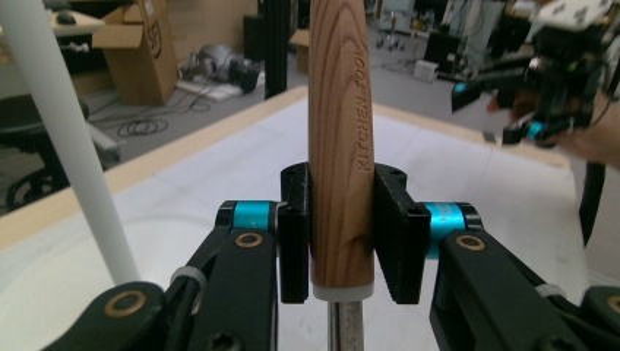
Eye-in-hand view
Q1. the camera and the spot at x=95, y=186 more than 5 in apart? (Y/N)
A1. Y

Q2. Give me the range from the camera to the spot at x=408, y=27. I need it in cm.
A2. 505 cm

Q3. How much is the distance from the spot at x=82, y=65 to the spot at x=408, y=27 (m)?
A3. 4.53 m

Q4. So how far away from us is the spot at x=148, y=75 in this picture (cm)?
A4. 217 cm

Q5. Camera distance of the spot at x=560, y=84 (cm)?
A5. 31 cm

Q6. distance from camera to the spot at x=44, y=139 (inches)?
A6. 39 in

